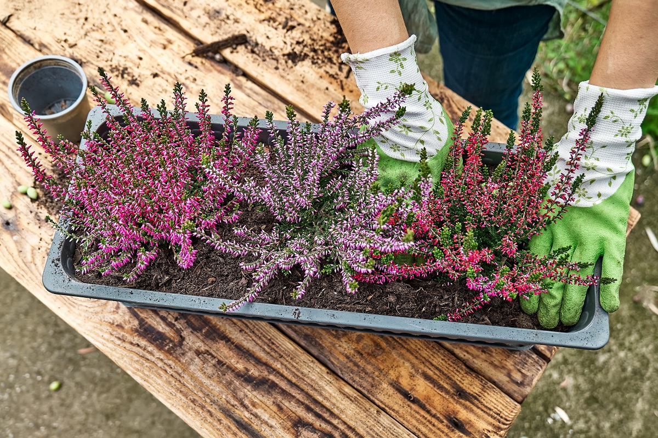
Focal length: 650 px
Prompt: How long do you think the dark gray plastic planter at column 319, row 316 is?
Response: ~548 millimeters

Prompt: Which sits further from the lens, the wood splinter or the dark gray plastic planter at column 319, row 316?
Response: the wood splinter

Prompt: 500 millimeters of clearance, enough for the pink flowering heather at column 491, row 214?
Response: yep

